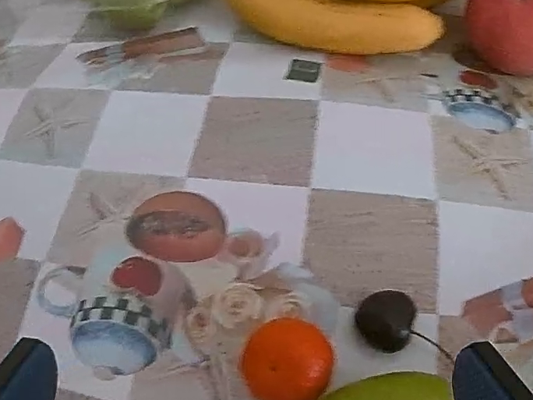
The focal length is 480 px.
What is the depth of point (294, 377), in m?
0.171
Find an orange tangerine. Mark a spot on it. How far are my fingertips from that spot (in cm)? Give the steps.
Where the fingertips would meet: pixel (250, 326), depth ≈ 13.1 cm
Orange tangerine: pixel (288, 362), depth ≈ 17.2 cm
Forward = object depth - fingertip depth = 17.2 - 13.1 = 4.1 cm
Right of the fingertips ≈ 1.4 cm
Down from the fingertips ≈ 2.6 cm
Distance = √(forward² + right² + down²) = √(4.1² + 1.4² + 2.6²) = 5.1 cm
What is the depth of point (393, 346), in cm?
18.8
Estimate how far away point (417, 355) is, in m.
0.195
